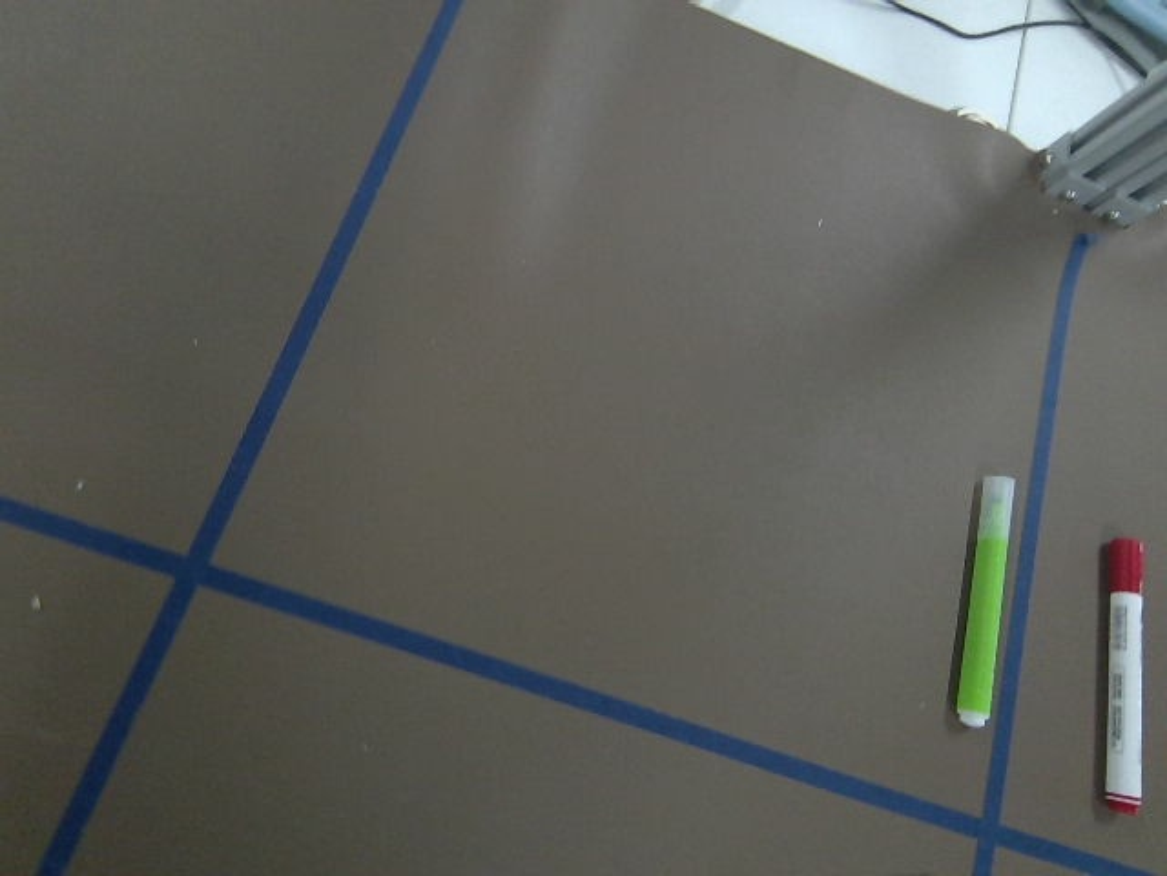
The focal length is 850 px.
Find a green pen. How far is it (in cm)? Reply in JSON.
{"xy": [978, 665], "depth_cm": 43.5}
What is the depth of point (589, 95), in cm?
47.4
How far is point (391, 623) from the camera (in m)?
0.39
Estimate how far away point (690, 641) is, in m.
0.41
